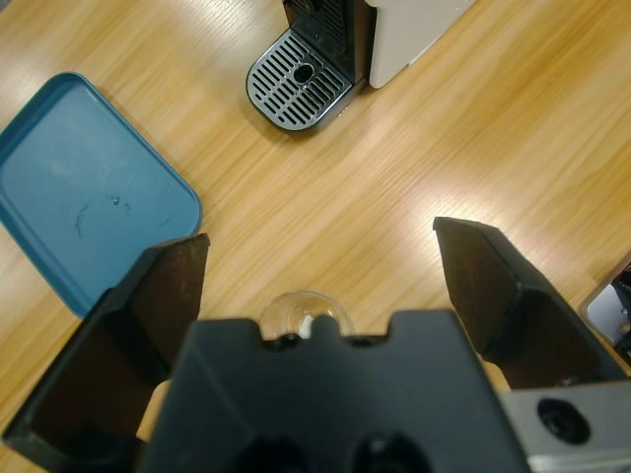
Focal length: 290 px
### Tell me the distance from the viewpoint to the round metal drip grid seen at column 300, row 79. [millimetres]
264 millimetres

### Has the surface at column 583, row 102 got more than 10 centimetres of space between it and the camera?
yes

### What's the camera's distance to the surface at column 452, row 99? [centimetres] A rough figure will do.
28 centimetres

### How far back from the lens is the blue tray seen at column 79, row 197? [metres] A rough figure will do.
0.30 metres

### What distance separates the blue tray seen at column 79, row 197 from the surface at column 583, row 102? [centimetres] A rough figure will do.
50 centimetres

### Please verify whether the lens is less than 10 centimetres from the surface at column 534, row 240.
no

